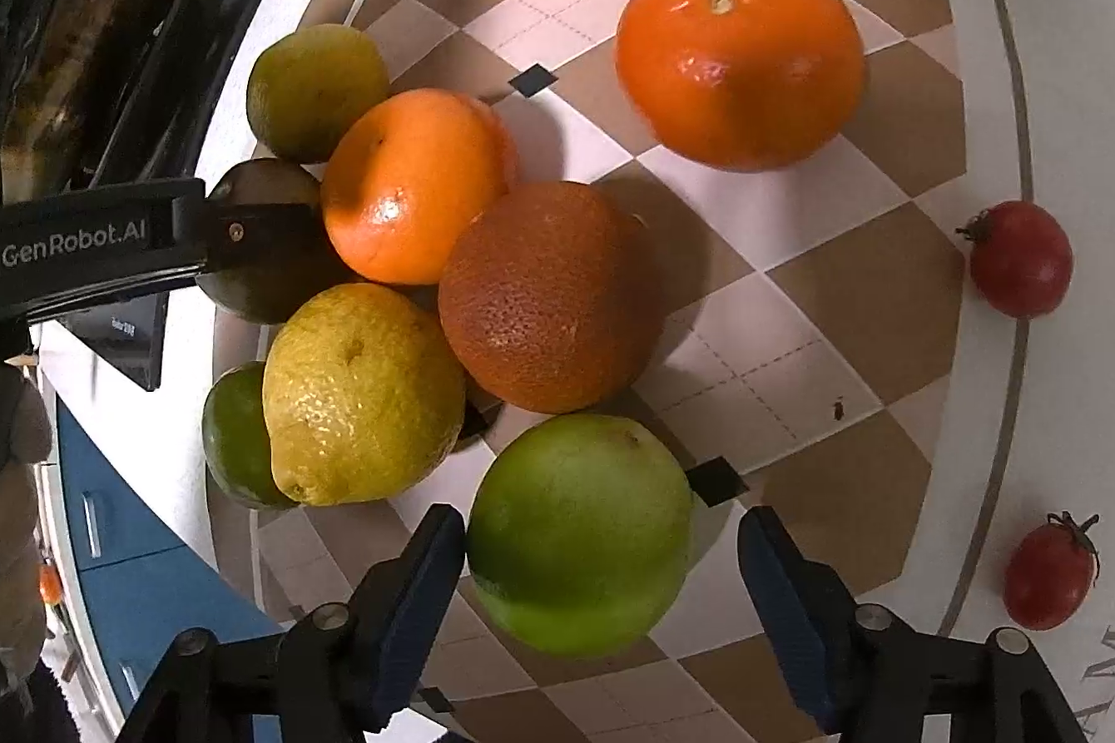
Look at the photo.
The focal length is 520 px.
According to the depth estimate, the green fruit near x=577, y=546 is 9.5 centimeters from the camera.
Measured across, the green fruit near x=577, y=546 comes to 4.7 centimeters.
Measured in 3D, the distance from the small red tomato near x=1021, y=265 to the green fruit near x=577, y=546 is 12.3 centimeters.
